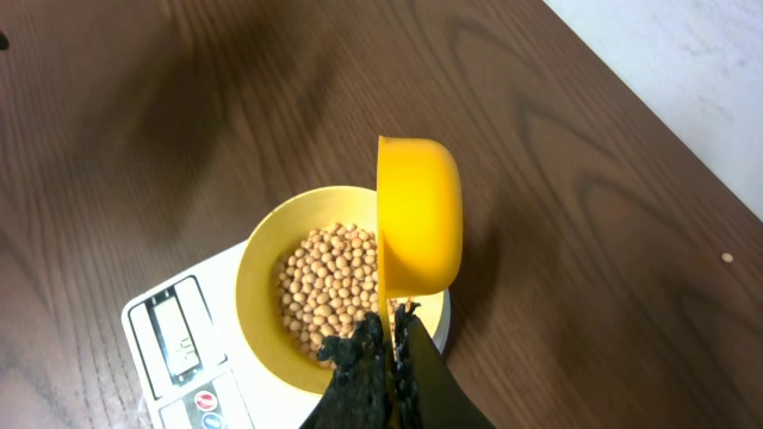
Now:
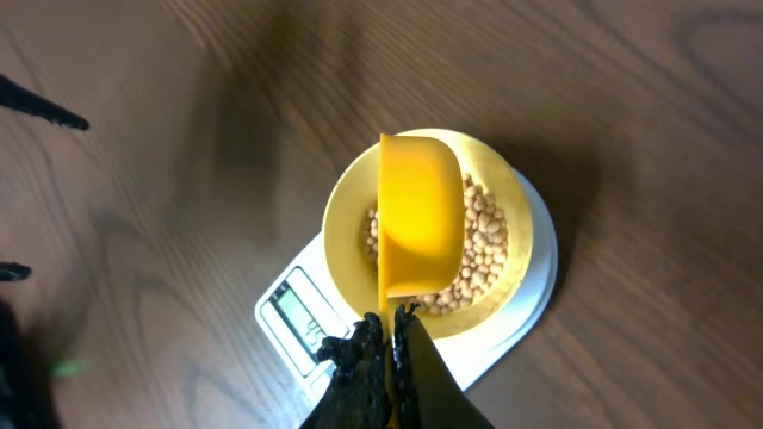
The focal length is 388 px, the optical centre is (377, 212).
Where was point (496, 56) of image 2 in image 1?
[445, 145]
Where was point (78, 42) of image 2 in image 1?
out of view
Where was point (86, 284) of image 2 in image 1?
out of view
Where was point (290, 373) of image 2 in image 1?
[140, 390]
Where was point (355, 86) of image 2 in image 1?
[312, 119]
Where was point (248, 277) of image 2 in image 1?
[127, 269]
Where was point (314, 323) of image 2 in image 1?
[189, 341]
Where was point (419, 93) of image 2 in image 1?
[369, 150]
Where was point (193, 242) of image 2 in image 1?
[73, 211]
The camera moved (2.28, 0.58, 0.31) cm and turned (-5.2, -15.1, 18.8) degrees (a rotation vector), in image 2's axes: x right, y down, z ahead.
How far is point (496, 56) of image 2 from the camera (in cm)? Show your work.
In image 1: (445, 145)
Lens distortion: small
Without the rotation = (445, 145) rotated by (5.2, 15.1, -18.8) degrees = (524, 63)
Parallax in x = 524 - 496 = 28 px
Pixels from centre = 524 - 377 = 147 px
Depth = (focal length × move right - pixels from centre × move ahead) / parallax = (388 × 2.28 - 147 × 0.31) / 28 = (884.64 - 45.57) / 28 = 839.07 / 28 = 30.0 cm
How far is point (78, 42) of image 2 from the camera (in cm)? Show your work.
In image 1: out of view, so can't triangulate
Depth ≈ 50.4 cm
